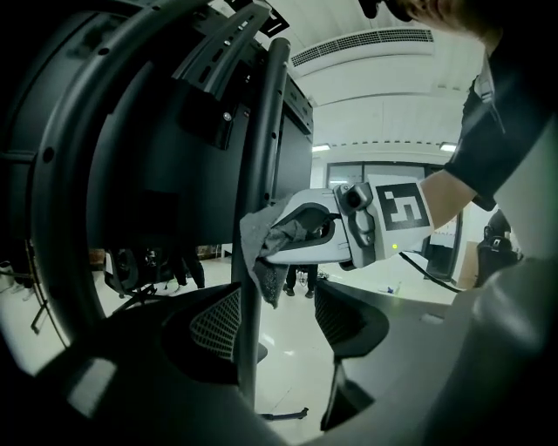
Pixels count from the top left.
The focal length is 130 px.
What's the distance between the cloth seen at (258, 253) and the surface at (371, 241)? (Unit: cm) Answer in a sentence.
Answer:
Measured point to point, the cloth seen at (258, 253) and the surface at (371, 241) are 12.1 centimeters apart.
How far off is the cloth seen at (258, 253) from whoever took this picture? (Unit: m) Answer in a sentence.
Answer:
The camera sees the cloth seen at (258, 253) at a depth of 0.127 meters.
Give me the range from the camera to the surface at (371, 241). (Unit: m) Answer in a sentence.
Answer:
Along the camera's viewing axis, the surface at (371, 241) is 0.125 meters out.
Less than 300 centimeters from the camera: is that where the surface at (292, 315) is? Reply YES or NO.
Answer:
YES
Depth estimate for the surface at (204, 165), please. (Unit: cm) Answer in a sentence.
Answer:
The distance from the camera to the surface at (204, 165) is 19.5 centimeters.
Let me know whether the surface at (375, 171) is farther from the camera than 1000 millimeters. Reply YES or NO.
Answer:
YES
